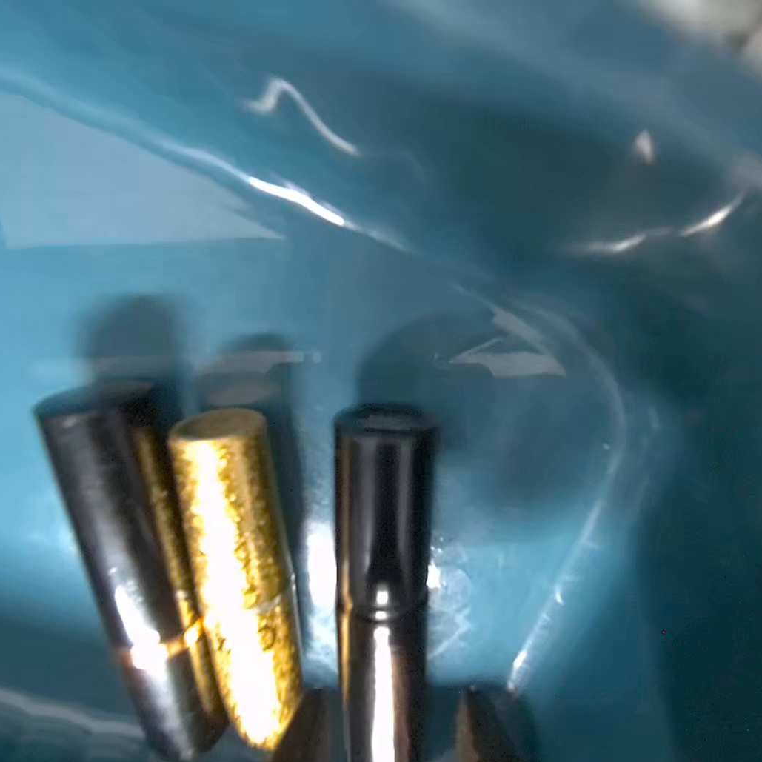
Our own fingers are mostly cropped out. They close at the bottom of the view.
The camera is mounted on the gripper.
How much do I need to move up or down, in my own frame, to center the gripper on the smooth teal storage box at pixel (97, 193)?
3.3 inches up

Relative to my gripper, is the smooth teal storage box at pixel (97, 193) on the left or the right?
left

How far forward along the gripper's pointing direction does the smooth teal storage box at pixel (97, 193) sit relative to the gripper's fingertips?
about 1.2 inches

